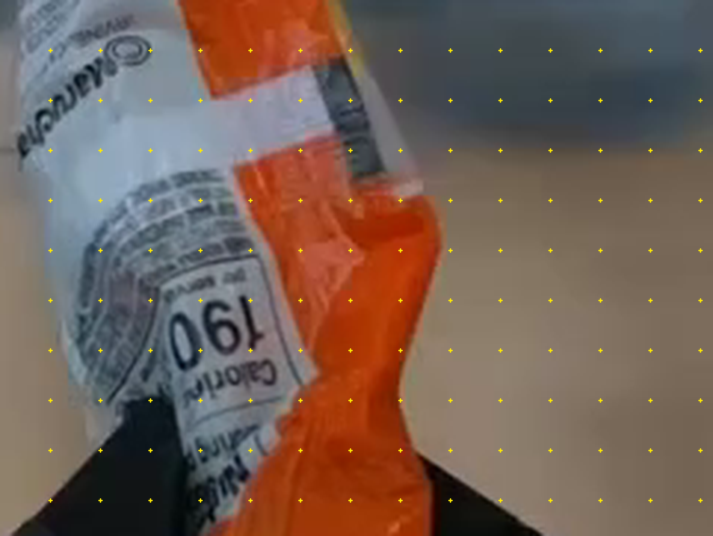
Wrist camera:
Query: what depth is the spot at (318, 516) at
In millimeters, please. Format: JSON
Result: {"value_mm": 77}
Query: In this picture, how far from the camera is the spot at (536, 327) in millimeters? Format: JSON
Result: {"value_mm": 542}
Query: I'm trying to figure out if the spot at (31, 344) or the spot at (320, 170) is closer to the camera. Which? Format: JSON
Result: {"value": "spot at (320, 170)"}
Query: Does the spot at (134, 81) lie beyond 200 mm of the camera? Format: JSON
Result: {"value": false}
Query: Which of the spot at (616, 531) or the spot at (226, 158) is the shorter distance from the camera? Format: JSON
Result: {"value": "spot at (226, 158)"}
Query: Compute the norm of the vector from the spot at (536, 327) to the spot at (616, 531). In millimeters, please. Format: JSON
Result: {"value_mm": 120}
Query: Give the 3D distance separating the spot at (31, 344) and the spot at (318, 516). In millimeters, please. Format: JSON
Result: {"value_mm": 508}
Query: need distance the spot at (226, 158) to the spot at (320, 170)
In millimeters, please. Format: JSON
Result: {"value_mm": 9}
